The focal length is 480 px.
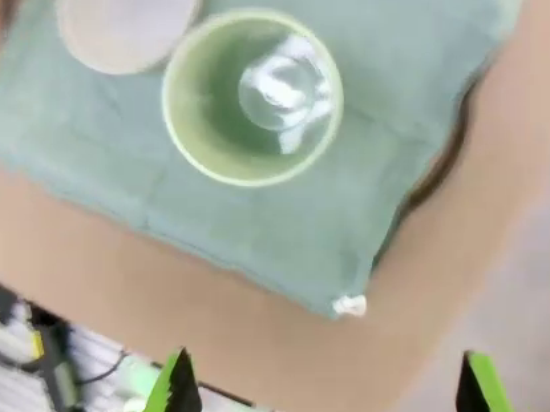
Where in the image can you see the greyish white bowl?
(130, 0)

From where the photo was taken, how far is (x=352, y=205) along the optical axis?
1.300ft

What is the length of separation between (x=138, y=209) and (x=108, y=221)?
5.5 centimetres

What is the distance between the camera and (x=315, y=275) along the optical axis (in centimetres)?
40.3

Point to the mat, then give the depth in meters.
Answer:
(395, 3), 0.354 meters

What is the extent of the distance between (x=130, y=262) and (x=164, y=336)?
0.083m

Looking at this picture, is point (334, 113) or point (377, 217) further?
point (377, 217)

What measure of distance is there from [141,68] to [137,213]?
5.02 inches

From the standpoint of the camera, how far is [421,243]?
415mm

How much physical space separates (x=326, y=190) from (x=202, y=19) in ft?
0.575

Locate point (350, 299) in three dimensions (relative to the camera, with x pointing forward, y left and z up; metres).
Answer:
(0.403, -0.064, -0.080)

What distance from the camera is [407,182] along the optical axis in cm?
38.5

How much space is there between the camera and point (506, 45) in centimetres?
36.3

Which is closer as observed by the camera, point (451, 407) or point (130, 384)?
point (130, 384)

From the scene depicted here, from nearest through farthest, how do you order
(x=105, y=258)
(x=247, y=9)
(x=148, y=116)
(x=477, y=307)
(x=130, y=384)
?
(x=247, y=9)
(x=148, y=116)
(x=105, y=258)
(x=130, y=384)
(x=477, y=307)

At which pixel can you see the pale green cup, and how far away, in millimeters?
[251,96], 390 millimeters

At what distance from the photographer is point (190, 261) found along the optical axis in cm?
43.9

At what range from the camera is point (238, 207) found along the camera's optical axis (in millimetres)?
402

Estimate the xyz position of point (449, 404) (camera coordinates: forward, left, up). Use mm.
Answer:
(1449, -583, -666)

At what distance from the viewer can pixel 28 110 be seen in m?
0.393
